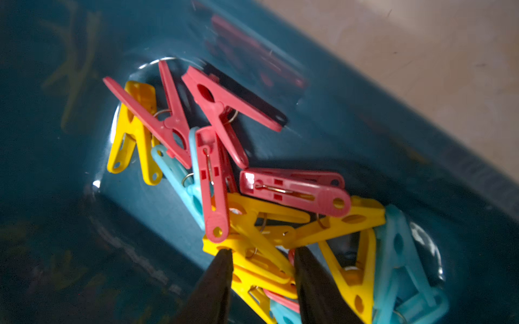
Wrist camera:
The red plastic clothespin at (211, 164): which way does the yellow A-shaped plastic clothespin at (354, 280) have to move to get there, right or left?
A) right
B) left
B) left
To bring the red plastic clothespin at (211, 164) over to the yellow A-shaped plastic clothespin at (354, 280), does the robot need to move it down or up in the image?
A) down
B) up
A) down
